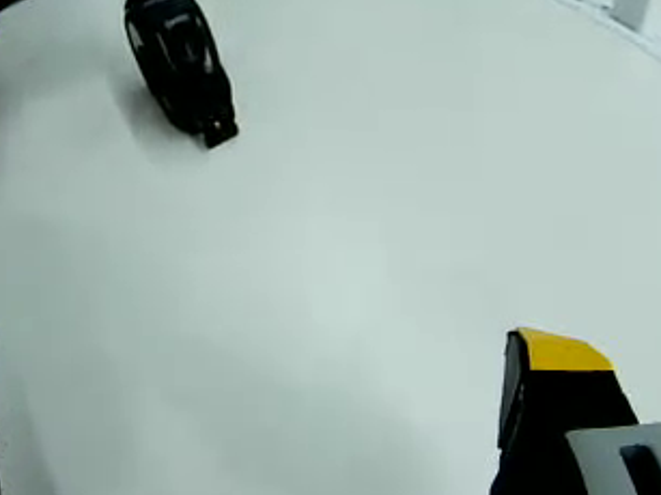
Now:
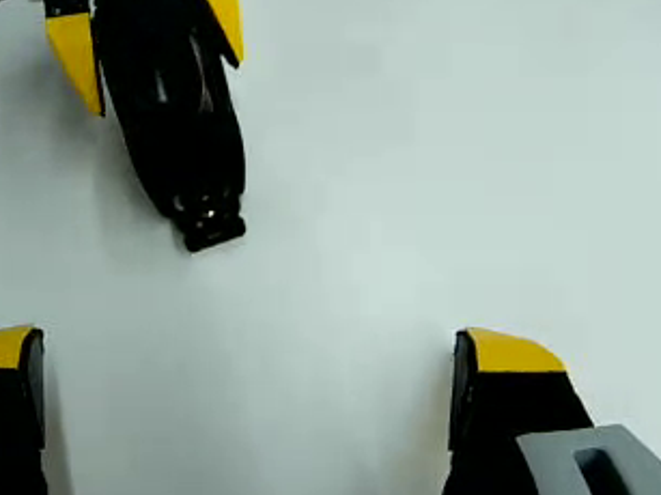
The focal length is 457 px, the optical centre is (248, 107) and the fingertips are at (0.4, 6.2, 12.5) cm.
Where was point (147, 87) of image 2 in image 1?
[179, 55]
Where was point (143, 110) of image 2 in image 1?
[174, 71]
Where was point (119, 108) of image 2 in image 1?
[148, 76]
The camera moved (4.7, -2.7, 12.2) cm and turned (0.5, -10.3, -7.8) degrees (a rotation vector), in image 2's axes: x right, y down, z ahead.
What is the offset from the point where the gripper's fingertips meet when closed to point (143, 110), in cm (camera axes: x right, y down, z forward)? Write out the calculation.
Match in image 1: (174, 71)
Lens distortion: small
With the camera's turn undone = (174, 71) rotated by (-0.5, 10.3, 7.8) degrees = (262, 71)
Disparity in x = 262 - 143 = 119 px
Pixels from centre = 262 - 248 = 14 px
Depth = (focal length · move right - pixels from centre · move ahead) / disparity = (457 · 4.7 - 14 · 12.2) / 119 = (2147.9 - 170.8) / 119 = 1977.1 / 119 = 16.6 cm
Right of the camera = (x - centre x) · depth / focal length = (143 - 248) · 16.6 / 457 = -3.8 cm
Down from the camera = (y - centre y) · depth / focal length = (110 - 107) · 16.6 / 457 = 0.1 cm
Offset = (right, down, depth) - fingertips = (-3.8, 0.1, 16.6) - (0.4, 6.2, 12.5) = (-4.2, -6.1, 4.1) cm
Would the fingertips close on that exact spot? no
